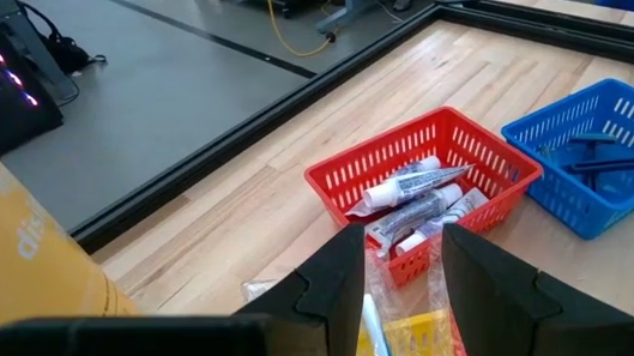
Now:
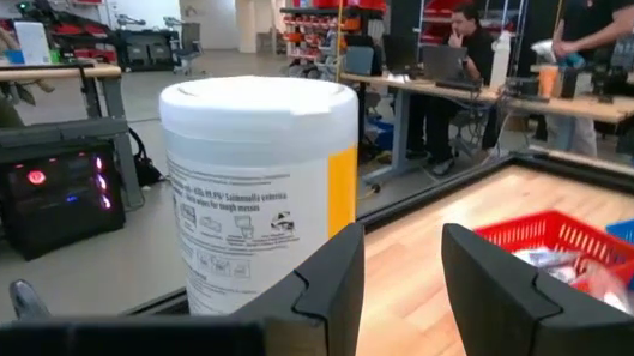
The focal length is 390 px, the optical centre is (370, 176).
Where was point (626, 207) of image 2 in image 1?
[556, 72]
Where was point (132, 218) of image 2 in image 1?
[70, 112]
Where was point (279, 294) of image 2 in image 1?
on the gripper
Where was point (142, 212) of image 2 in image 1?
[80, 103]
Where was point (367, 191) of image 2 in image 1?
[321, 42]
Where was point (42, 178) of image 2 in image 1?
out of view
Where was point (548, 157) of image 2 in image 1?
[480, 3]
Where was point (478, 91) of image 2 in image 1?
out of view
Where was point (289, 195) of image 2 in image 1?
out of view
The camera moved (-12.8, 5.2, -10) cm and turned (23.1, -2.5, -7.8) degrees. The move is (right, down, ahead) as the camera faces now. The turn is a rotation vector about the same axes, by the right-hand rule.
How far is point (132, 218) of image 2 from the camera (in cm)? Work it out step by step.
Match in image 1: (70, 112)
Lens distortion: small
Corrected for the turn = (70, 112) rotated by (-23.1, 2.5, 7.8) degrees = (98, 232)
Shift in x = 98 - 132 = -34 px
Pixels from centre = 98 - 370 = -272 px
Depth = (focal length * move right - pixels from centre * move ahead) / shift = (390 * (-12.8) - (-272) * (-10)) / (-34) = (-4992 - 2720) / (-34) = -7712 / (-34) = 226.8 cm
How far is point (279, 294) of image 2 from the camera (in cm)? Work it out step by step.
Match in image 1: it moves with the camera, so can't triangulate
Depth by eye ~ 6.7 cm
